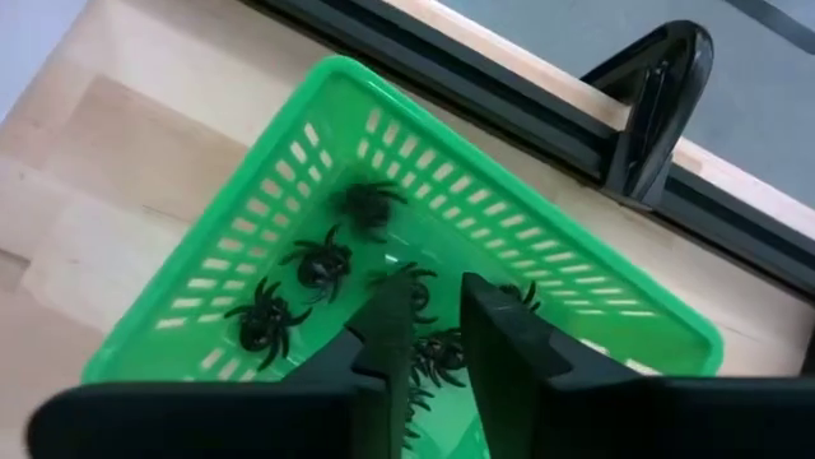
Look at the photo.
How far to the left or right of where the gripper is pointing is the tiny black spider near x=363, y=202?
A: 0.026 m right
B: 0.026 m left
B
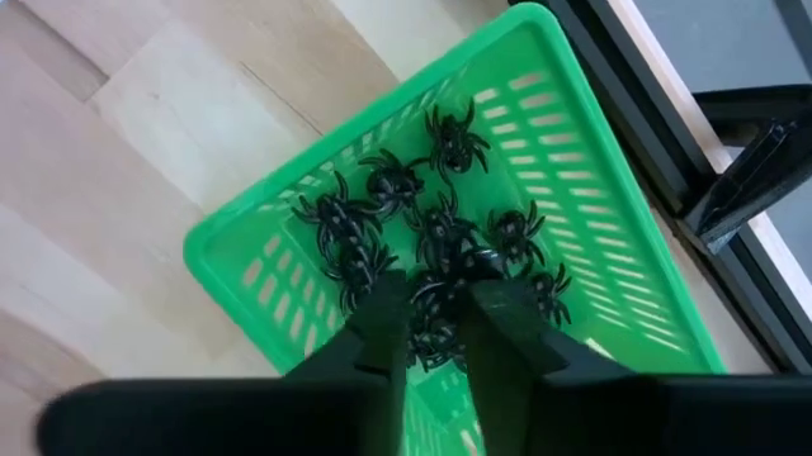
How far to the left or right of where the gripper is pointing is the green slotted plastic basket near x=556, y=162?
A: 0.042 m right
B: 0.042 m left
A
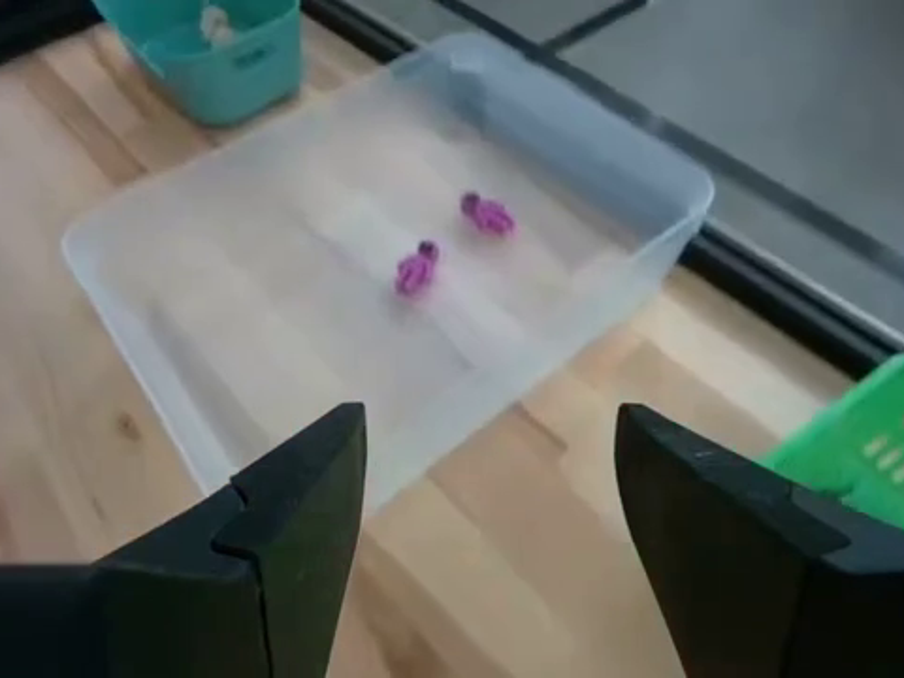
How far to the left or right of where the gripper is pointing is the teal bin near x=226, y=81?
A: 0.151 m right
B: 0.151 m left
B
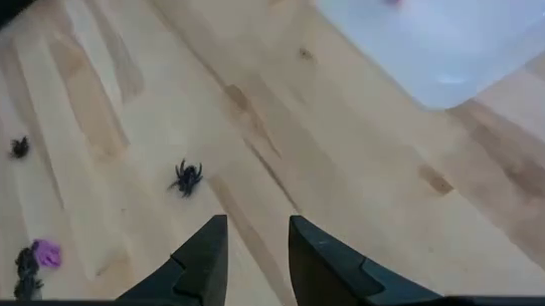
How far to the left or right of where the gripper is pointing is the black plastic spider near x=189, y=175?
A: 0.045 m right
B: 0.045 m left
B
